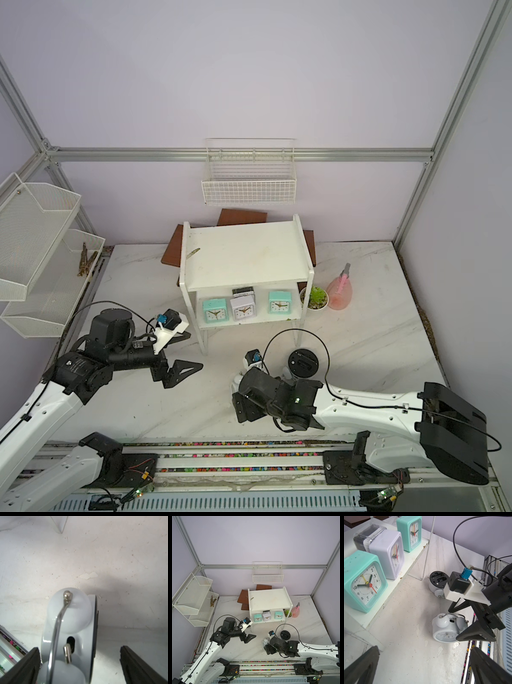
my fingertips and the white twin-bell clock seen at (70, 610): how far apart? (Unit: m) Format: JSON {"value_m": 0.052}
